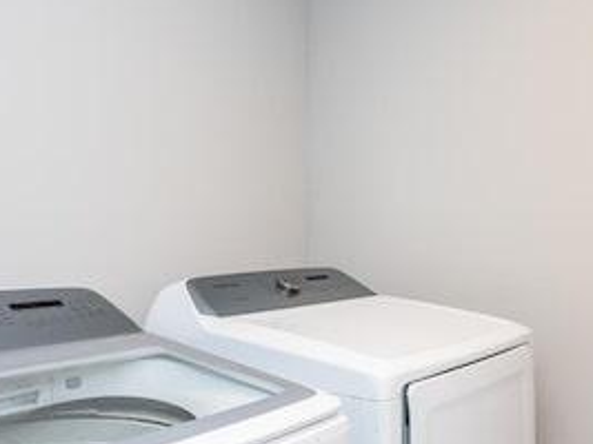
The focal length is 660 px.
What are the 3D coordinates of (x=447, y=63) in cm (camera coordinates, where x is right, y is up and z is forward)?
(50, 52, 212)

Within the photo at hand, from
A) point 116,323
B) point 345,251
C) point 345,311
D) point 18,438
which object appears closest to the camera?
point 18,438

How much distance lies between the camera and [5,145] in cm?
161

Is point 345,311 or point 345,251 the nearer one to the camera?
point 345,311

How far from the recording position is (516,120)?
1971 millimetres

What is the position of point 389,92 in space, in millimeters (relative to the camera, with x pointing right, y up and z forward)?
(331, 444, 2252)

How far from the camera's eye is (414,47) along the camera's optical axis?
2200 mm

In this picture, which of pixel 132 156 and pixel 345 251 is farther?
pixel 345 251

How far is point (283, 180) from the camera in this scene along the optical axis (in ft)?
7.75

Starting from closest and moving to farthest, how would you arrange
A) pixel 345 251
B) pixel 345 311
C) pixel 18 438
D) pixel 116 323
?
pixel 18 438 < pixel 116 323 < pixel 345 311 < pixel 345 251

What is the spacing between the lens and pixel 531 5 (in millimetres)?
1949

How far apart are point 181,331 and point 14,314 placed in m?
0.39

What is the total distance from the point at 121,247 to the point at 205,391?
2.45 feet

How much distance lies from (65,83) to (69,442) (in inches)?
37.0

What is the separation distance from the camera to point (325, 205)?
2415 mm

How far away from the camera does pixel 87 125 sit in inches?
69.4

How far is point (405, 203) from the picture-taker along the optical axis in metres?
2.21

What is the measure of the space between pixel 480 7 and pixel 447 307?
0.95m

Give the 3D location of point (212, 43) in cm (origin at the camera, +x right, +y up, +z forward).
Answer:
(-25, 55, 209)

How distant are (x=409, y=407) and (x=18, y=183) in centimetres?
105

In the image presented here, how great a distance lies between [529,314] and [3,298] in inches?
55.6

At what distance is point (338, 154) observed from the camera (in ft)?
7.80

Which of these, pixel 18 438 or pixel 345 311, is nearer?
pixel 18 438
